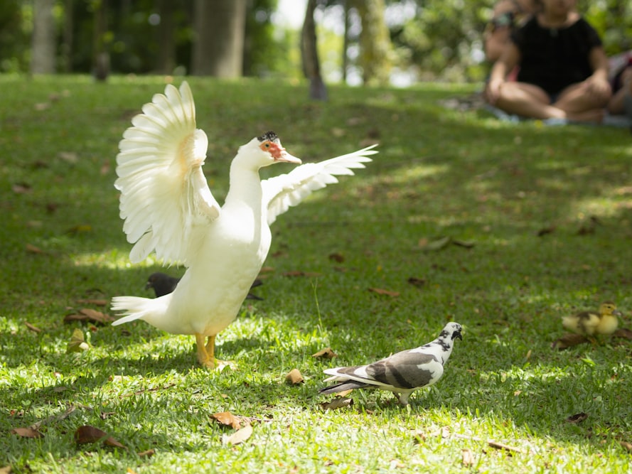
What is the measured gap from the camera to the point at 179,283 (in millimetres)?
3672

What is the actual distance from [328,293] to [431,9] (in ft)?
69.0

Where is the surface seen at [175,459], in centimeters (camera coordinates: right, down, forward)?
(-54, 86, 278)

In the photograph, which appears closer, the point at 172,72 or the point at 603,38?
the point at 603,38

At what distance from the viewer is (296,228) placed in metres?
6.79

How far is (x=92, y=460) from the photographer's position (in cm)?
273

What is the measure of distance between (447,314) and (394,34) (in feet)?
76.9

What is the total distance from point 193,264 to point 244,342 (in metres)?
0.75

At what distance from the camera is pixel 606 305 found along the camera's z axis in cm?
424

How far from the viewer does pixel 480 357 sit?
3.92 meters

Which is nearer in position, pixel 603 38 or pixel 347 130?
pixel 347 130

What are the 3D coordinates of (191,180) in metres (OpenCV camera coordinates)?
(-0.56, -0.26, 3.27)

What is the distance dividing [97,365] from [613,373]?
2658 mm

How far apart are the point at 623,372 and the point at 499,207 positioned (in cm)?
378

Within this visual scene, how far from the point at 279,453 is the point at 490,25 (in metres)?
9.00

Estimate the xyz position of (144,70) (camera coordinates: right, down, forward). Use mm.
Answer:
(-6736, -6541, 28272)

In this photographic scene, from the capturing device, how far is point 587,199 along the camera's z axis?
7442 millimetres

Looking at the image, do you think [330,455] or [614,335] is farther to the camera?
[614,335]

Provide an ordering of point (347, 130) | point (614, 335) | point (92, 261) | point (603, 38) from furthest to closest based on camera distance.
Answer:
point (603, 38) → point (347, 130) → point (92, 261) → point (614, 335)

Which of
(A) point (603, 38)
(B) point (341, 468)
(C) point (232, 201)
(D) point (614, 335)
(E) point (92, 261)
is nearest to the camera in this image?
(B) point (341, 468)

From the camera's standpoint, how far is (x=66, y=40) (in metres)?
22.3

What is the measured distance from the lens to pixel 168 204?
11.0ft

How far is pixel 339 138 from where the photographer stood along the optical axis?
28.9ft
